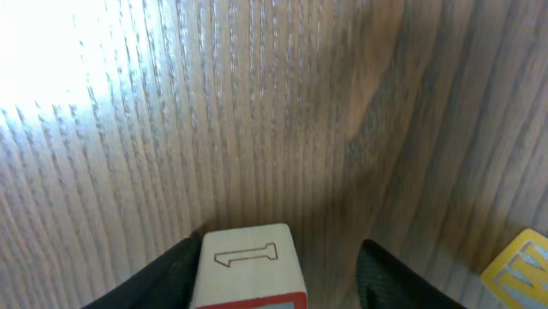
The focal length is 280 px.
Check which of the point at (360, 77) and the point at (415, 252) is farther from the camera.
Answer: The point at (415, 252).
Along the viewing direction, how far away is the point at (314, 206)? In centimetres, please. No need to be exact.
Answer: 10 cm.
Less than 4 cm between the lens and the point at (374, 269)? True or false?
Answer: False.
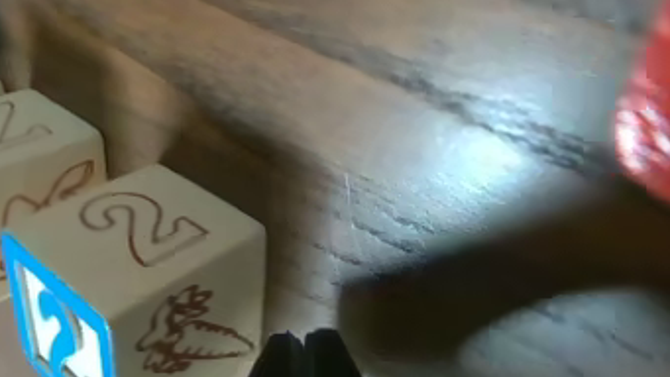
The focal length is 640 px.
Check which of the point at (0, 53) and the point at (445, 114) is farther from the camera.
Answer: The point at (0, 53).
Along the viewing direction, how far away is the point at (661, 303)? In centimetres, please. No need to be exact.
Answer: 7 cm.
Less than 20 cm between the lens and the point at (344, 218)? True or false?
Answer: True.
